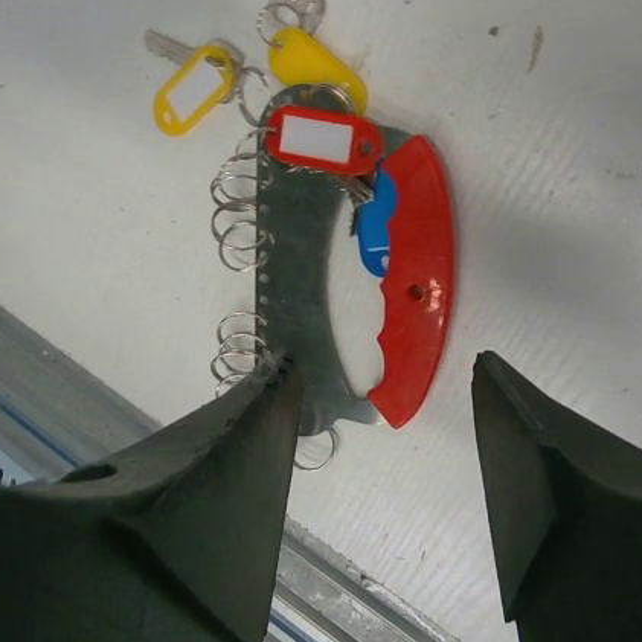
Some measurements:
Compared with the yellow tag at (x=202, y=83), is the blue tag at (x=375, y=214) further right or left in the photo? right
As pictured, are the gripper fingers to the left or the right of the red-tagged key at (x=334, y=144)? right
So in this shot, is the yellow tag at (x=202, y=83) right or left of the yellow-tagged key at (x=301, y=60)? left
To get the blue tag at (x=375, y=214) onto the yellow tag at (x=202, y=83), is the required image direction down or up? up
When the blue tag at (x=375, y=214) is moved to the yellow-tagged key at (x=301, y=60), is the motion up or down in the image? up
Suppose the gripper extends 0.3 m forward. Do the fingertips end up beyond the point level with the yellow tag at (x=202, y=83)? yes
